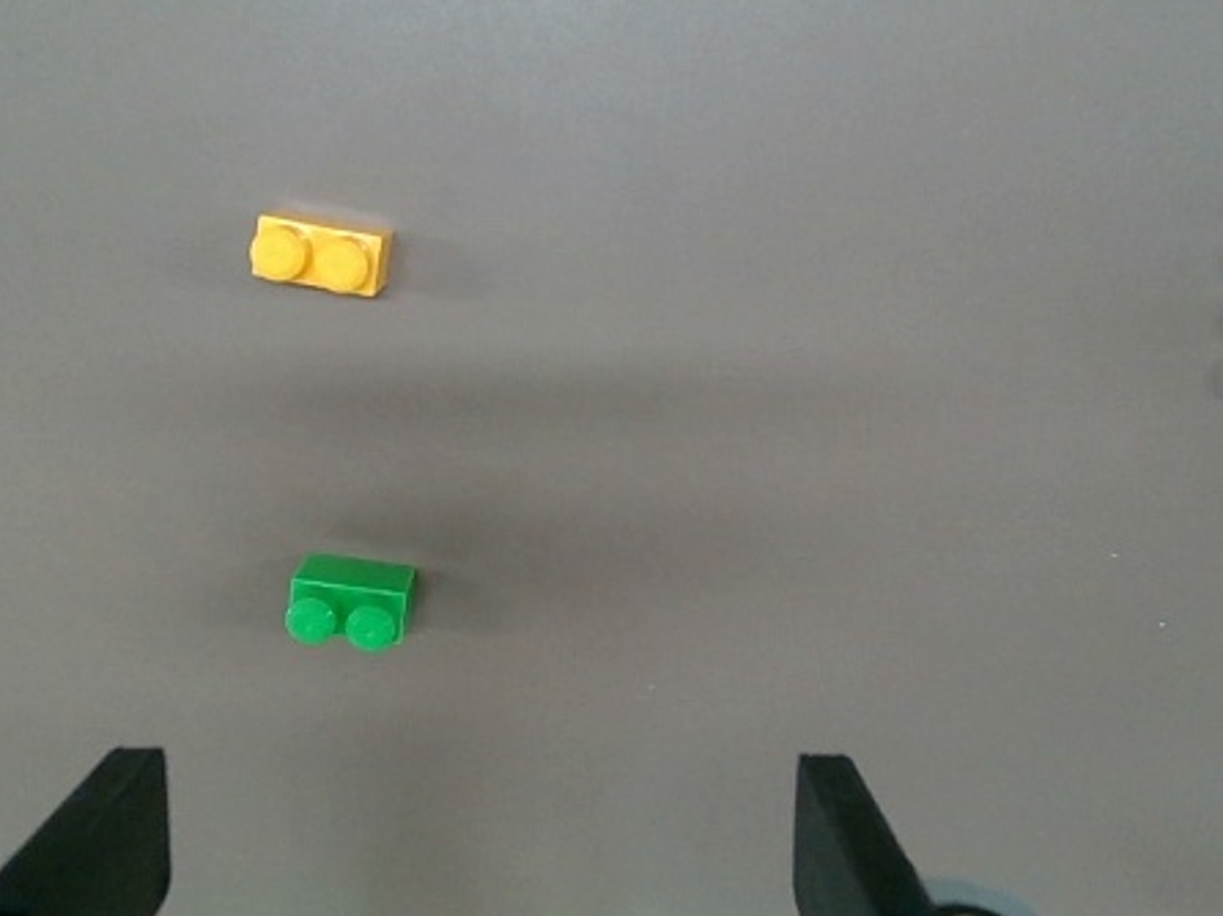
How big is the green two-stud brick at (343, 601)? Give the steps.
Physical size ~ 6.3 cm
Endpoints: (291, 595), (408, 610)
Apparent size = sqrt((408 - 291)**2 + (610 - 595)**2) = 118 px
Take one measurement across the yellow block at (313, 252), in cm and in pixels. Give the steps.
Physical size ~ 6.8 cm
Endpoints: (254, 243), (389, 265)
Apparent size = sqrt((389 - 254)**2 + (265 - 243)**2) = 137 px
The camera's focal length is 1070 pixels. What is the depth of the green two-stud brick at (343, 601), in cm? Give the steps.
Depth = focal length * physical size / apparent size = 1070 * 6.3 / 118 = 57.1 cm
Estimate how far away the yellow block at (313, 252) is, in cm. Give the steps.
Depth = focal length * physical size / apparent size = 1070 * 6.8 / 137 = 53.1 cm
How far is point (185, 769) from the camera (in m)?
0.646
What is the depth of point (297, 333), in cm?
58.3
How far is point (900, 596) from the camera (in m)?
0.618
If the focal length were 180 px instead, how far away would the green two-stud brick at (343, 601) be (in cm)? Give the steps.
Depth = focal length * physical size / apparent size = 180 * 6.3 / 118 = 9.6 cm
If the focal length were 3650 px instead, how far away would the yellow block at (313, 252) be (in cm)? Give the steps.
Depth = focal length * physical size / apparent size = 3650 * 6.8 / 137 = 181.2 cm
